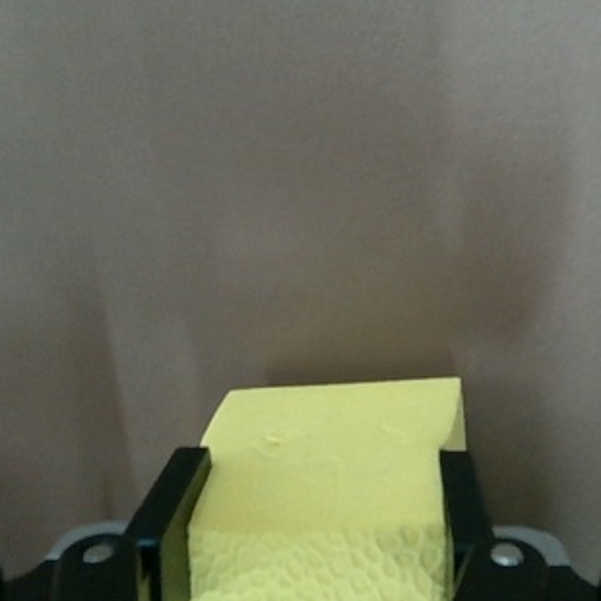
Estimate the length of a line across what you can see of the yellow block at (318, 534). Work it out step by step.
Real size ≈ 4.5 cm
Edges: (190, 534), (446, 534)
Apparent size = 446 − 190 = 256 px
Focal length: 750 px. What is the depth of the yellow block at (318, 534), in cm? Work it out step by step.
Distance = focal length × real size / apparent size = 750 × 4.5 / 256 = 13.2 cm
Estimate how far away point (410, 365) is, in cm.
19.4
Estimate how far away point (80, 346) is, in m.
0.202
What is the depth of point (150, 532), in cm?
12.5
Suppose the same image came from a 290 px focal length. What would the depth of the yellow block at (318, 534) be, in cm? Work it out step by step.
Distance = focal length × real size / apparent size = 290 × 4.5 / 256 = 5.1 cm
